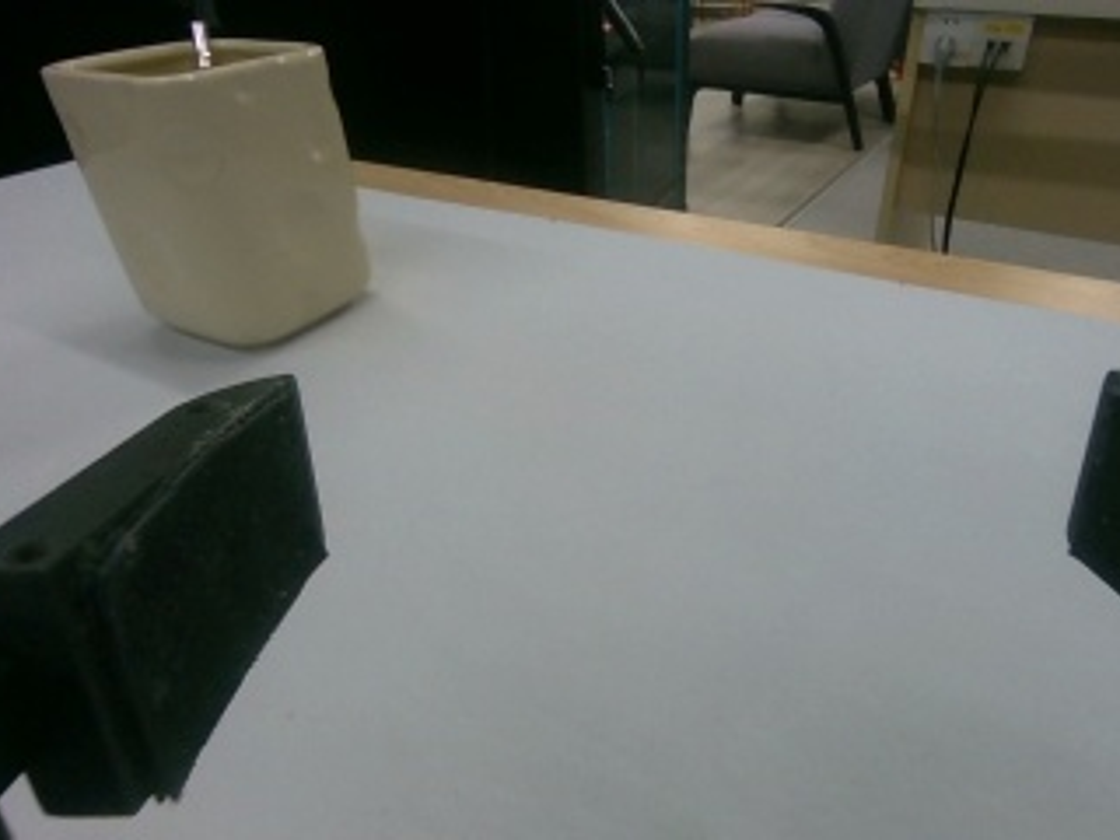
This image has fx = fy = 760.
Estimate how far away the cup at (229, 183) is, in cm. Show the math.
True size ≈ 9.9 cm
Edge pixels: (104, 219), (346, 151)
Size in the image = sqrt((346 - 104)^2 + (219 - 151)^2) = 251 px
Distance from the camera = focal length * true size / size in the image = 760 * 9.9 / 251 = 30.0 cm
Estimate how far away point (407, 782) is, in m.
0.16
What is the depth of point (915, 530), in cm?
21.9
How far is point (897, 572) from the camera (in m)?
0.21
